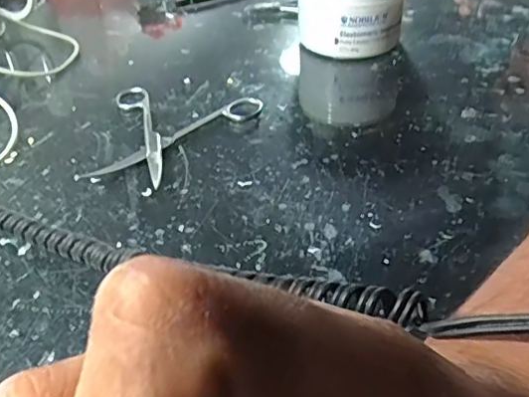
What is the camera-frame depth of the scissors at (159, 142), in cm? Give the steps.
Edge pixels: (74, 178), (262, 103)
Real size parallel to the image plane ~ 14.1 cm
Size in the image = sqrt((262 - 74)**2 + (178 - 103)**2) = 202 px
Focal length ~ 570 px
Distance = focal length * real size / size in the image = 570 * 14.1 / 202 = 39.8 cm
